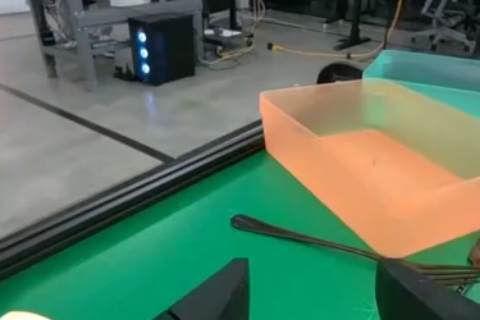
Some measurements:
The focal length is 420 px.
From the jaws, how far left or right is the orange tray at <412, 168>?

14.6 centimeters to the right

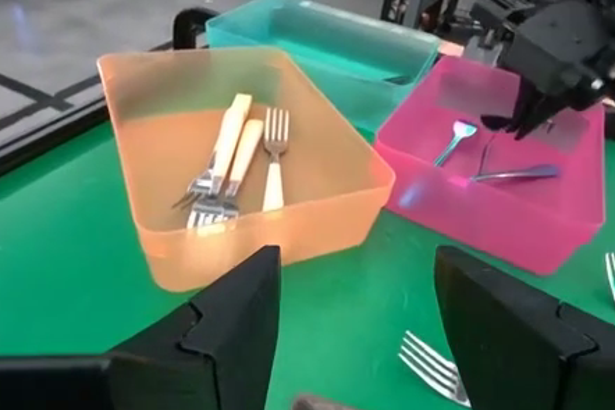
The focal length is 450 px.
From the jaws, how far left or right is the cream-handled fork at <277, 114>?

5.5 centimeters to the left

